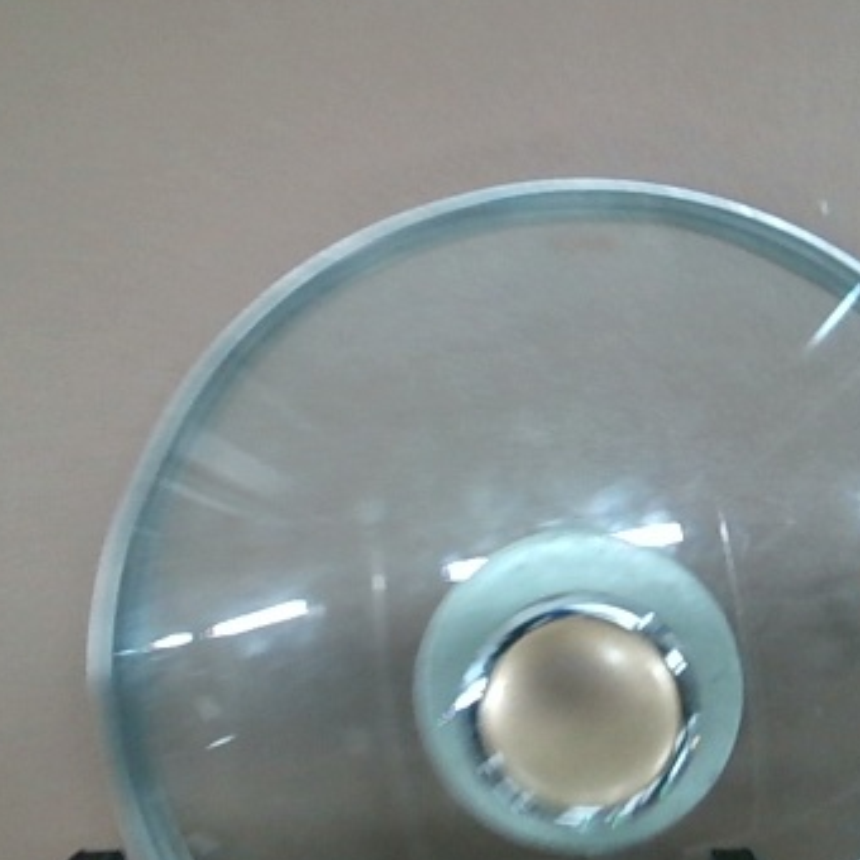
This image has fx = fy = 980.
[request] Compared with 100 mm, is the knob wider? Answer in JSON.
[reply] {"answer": false}
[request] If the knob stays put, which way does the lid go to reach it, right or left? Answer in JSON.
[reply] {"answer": "right"}
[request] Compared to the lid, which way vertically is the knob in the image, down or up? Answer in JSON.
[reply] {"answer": "down"}
